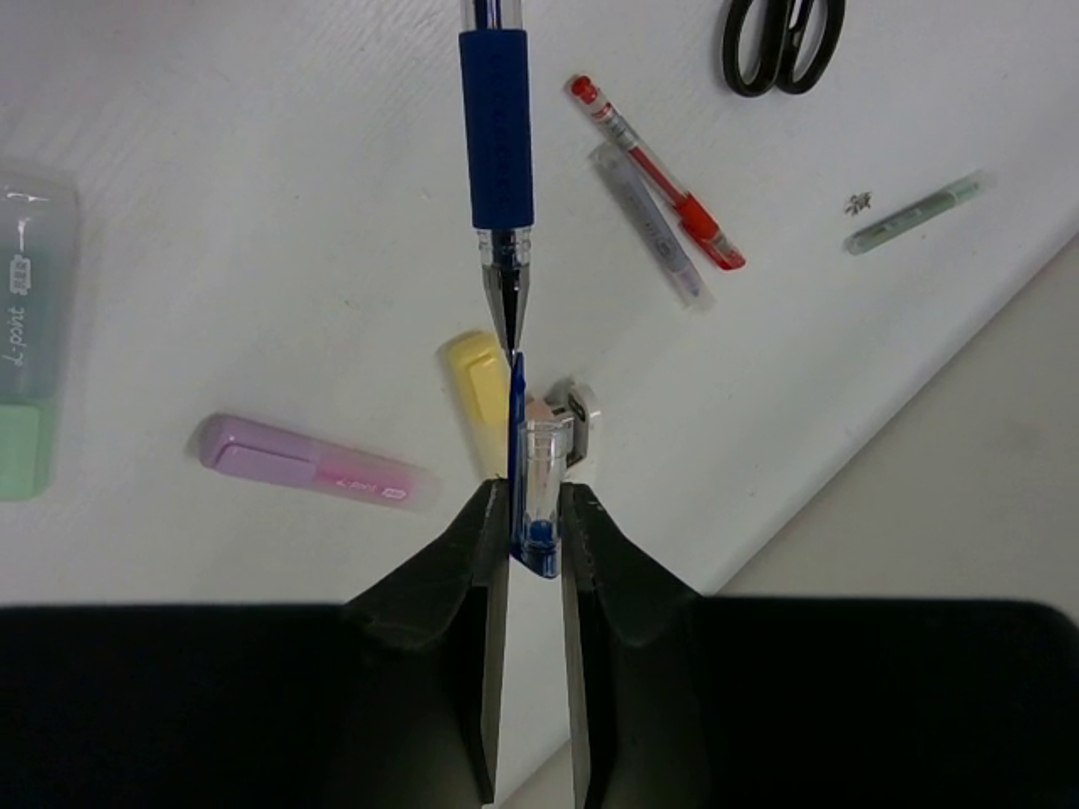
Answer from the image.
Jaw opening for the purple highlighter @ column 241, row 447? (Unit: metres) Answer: Maybe 0.021 metres.
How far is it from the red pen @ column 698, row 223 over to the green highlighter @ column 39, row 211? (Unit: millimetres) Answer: ~266 millimetres
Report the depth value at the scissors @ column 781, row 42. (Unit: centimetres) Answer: It's roughly 28.6 centimetres from the lens.
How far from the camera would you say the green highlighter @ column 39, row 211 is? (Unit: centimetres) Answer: Its depth is about 19.9 centimetres.
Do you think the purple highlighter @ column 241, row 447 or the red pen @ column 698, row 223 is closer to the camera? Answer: The purple highlighter is closer to the camera.
